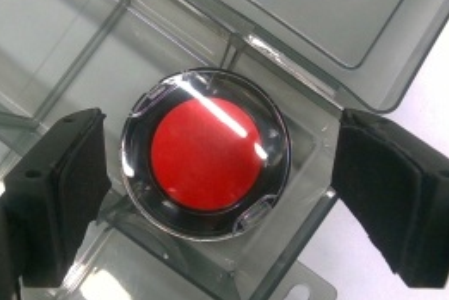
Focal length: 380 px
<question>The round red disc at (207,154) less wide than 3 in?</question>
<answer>yes</answer>
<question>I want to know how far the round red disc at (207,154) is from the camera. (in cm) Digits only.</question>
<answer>13.2</answer>
